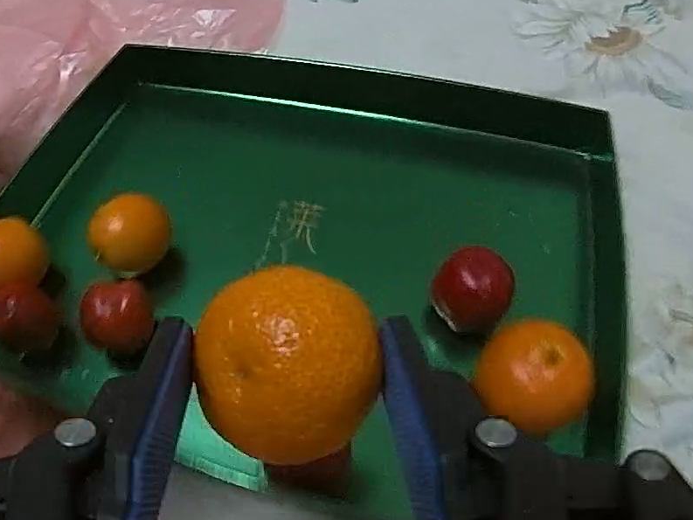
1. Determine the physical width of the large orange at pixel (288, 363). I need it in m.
roughly 0.040 metres
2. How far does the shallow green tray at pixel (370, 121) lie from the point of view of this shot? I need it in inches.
roughly 11.9 inches
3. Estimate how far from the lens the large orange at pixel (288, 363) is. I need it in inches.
roughly 3.9 inches
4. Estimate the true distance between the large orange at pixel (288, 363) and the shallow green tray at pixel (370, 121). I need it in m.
roughly 0.222 metres
